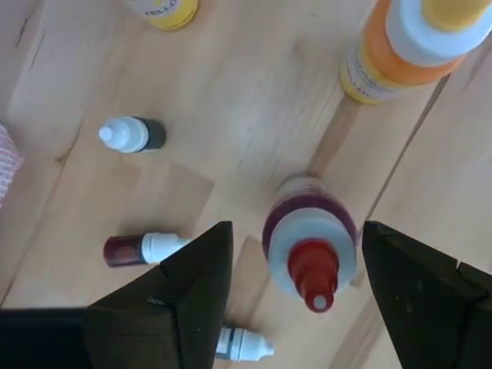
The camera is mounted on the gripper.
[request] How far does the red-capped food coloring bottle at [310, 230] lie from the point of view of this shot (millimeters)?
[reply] 100
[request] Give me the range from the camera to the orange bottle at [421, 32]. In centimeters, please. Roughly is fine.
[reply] 9
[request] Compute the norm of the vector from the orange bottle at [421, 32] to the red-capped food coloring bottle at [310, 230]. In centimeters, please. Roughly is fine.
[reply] 6
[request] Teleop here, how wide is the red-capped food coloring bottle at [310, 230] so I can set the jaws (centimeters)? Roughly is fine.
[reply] 4
